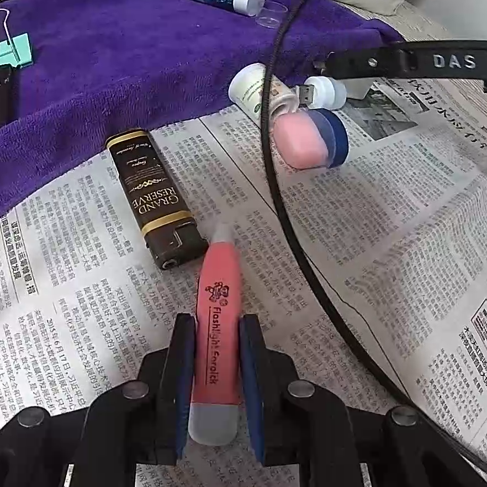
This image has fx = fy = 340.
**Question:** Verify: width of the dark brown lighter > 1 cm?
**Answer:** yes

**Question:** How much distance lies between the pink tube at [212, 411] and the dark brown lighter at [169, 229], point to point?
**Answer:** roughly 7.3 cm

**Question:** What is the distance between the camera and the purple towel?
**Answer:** roughly 21.3 cm

